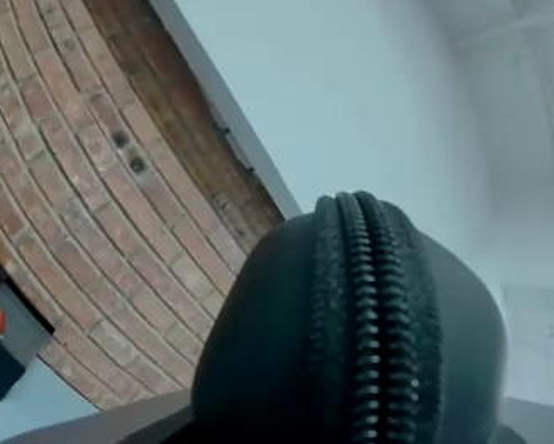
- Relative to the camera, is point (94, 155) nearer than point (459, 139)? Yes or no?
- Yes
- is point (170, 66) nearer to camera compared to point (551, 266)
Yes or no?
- Yes
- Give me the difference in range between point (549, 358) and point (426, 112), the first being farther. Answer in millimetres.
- 268 millimeters
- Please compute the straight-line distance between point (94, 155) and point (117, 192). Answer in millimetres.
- 102 millimeters
